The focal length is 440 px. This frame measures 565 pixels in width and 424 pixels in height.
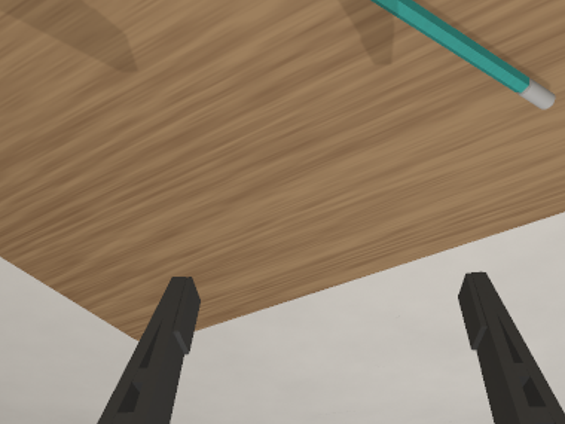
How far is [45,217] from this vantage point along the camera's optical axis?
22.8cm

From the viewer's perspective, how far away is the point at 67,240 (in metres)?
0.240

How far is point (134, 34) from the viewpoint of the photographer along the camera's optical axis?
15.4cm

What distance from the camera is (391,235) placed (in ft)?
0.741

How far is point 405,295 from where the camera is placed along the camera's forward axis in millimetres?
265

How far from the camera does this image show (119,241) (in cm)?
23.9

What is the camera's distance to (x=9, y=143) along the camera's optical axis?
0.195 metres

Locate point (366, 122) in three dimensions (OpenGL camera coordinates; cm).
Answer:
(3.5, 3.7, -17.5)

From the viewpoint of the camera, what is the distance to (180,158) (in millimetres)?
195

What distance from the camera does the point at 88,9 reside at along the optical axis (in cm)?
14.9

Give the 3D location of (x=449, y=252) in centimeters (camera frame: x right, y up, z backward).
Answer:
(9.1, -2.1, -23.4)
